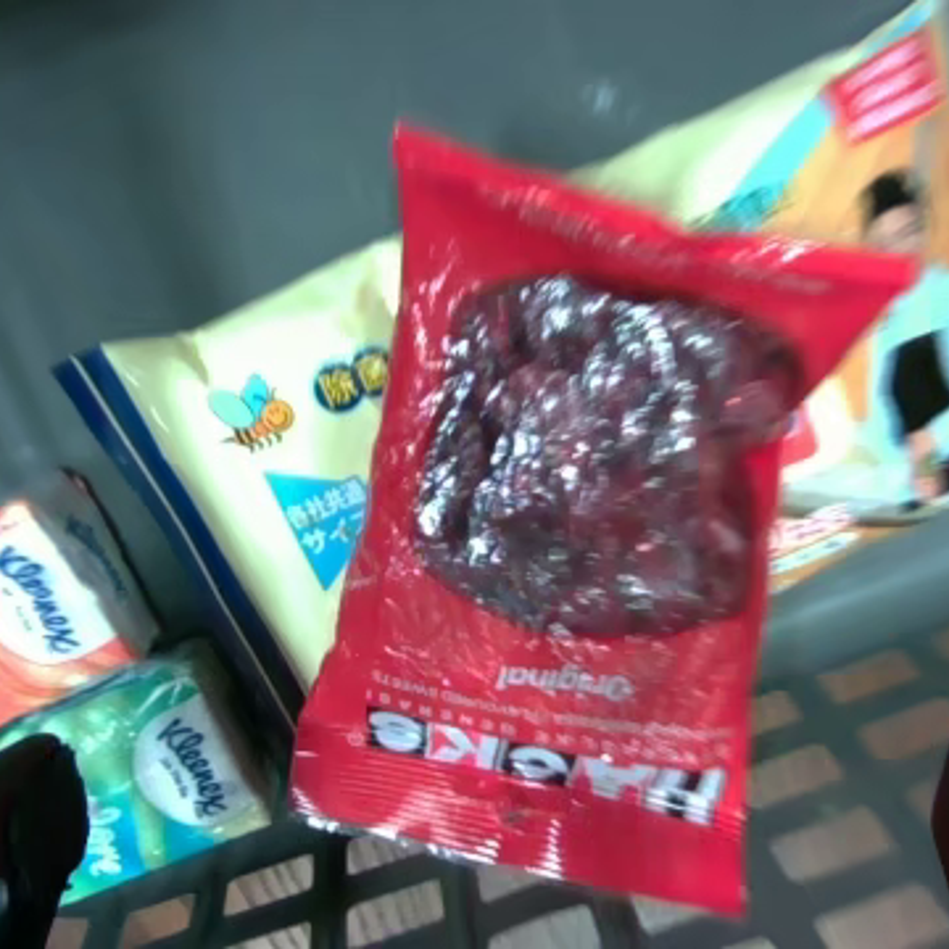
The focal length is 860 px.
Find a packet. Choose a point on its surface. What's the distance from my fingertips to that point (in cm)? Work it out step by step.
Where the fingertips would meet: pixel (501, 778), depth ≈ 9.5 cm
Packet: pixel (523, 728), depth ≈ 19.8 cm
Forward = object depth - fingertip depth = 19.8 - 9.5 = 10.3 cm
Right of the fingertips ≈ 0.4 cm
Down from the fingertips ≈ 2.5 cm
Straight-line distance = sqrt(forward^2 + right^2 + down^2) = sqrt(10.3^2 + 0.4^2 + 2.5^2) = 10.6 cm
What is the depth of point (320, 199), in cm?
21.4
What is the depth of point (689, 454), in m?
0.181
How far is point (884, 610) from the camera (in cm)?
25.8
